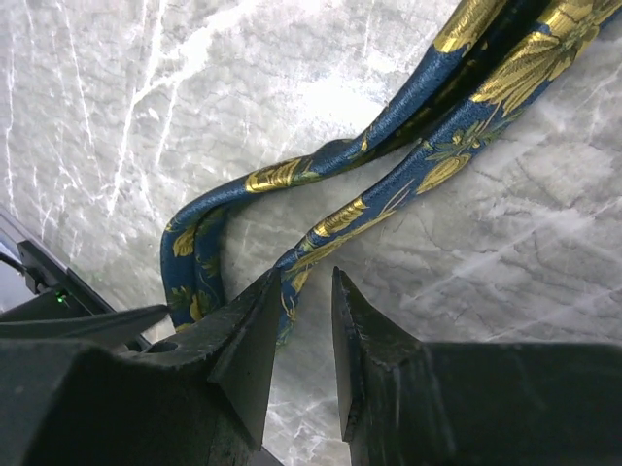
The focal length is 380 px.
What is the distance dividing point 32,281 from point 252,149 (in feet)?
1.304

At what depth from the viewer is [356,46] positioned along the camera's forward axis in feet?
0.441

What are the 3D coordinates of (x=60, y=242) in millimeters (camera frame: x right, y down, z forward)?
(-252, 11, 370)

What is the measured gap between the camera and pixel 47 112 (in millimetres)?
282

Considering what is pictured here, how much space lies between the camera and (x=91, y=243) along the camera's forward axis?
1.075 ft

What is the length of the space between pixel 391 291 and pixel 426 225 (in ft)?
0.120

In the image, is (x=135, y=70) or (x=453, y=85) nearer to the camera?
(x=453, y=85)

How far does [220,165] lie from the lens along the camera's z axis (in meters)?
0.197

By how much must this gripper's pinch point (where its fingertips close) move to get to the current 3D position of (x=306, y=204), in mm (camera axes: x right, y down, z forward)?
(0, -31, 26)

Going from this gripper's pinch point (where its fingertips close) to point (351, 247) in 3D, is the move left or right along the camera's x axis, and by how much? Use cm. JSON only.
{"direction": "right", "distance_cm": 2.0}

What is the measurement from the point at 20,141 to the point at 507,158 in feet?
1.267

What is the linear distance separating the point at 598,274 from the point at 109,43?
253 mm

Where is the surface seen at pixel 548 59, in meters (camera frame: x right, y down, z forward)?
(0.051, -0.038, 0.084)

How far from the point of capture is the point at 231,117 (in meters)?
0.180

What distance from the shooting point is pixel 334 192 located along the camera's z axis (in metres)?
0.163

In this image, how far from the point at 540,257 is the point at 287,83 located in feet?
0.378

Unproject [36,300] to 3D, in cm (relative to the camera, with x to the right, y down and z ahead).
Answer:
(-27.4, 6.7, 36.6)

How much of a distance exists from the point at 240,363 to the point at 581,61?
0.116 m

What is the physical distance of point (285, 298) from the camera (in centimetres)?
17.7

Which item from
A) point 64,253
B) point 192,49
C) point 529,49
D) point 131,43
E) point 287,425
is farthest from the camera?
point 64,253

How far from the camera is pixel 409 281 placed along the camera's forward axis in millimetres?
159

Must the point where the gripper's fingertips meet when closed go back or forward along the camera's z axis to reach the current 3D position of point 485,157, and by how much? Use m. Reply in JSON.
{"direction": "back", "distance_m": 0.025}

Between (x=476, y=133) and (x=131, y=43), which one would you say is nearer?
(x=476, y=133)

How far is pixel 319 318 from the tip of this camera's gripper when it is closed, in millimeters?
58

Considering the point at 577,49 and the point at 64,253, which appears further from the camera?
the point at 64,253

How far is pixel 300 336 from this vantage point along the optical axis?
0.703 ft

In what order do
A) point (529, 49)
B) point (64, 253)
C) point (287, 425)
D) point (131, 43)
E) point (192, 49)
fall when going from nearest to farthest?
1. point (529, 49)
2. point (192, 49)
3. point (131, 43)
4. point (287, 425)
5. point (64, 253)
